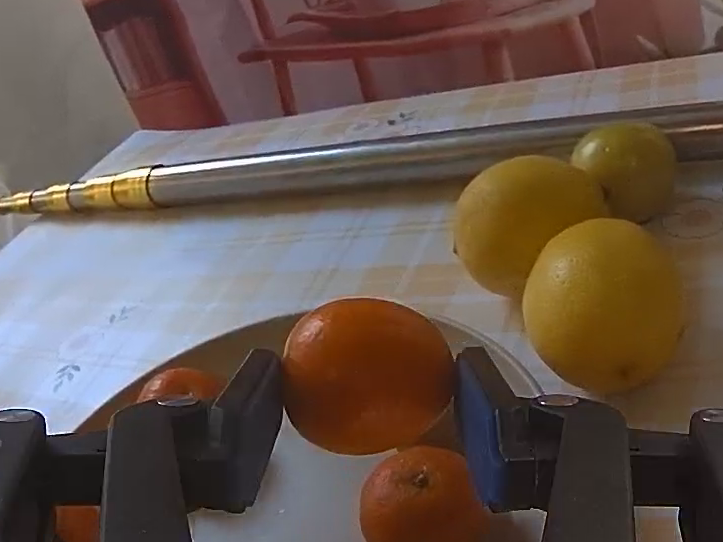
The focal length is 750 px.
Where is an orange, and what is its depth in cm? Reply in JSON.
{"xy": [365, 367], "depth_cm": 14.1}
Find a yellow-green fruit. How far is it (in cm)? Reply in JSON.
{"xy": [604, 295], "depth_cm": 21.6}
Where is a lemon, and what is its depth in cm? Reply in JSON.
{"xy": [632, 160], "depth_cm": 29.5}
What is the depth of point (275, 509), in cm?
23.6
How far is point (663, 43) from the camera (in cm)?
72.6
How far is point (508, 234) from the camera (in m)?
0.272
